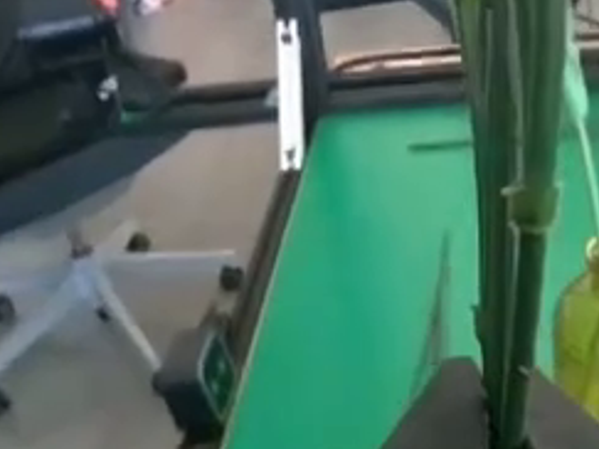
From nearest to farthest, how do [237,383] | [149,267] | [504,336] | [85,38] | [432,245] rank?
[504,336], [237,383], [432,245], [85,38], [149,267]

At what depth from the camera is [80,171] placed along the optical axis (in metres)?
1.661

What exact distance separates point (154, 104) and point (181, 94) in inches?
1.26

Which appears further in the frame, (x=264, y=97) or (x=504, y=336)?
(x=264, y=97)

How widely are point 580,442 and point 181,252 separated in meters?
2.228

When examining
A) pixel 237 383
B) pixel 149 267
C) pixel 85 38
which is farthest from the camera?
pixel 149 267

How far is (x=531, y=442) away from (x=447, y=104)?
78.0 centimetres

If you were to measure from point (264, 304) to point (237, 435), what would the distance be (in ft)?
0.424

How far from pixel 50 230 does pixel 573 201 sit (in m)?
1.338

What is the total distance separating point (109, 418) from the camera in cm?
180.6

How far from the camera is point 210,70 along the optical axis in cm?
353.0

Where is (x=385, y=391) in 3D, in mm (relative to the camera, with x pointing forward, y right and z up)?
(493, 55, -105)

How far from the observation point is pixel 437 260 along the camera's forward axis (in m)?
0.601

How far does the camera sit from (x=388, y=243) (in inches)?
24.96

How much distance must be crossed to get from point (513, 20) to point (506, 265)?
27 mm

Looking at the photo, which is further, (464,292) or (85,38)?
(85,38)

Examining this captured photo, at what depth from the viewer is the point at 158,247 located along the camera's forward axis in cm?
230.7

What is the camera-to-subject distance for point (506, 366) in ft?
0.295

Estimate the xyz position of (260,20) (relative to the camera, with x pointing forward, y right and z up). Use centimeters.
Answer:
(404.3, -17.6, 100.1)

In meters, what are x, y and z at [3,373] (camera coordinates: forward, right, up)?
(1.986, -0.693, -0.358)

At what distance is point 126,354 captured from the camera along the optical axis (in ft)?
6.535

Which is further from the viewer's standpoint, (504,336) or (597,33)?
(597,33)

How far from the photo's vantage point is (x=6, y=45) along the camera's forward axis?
6.081 ft
